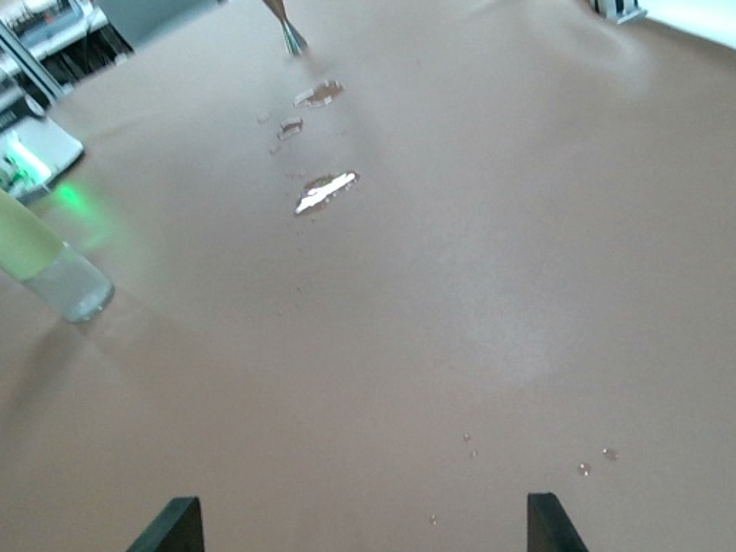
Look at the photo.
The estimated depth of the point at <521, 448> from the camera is 0.356 m.
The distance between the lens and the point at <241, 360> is 0.540 m.
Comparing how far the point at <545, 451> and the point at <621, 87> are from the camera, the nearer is the point at <545, 451>.
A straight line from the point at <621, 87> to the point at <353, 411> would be 0.442 m long.
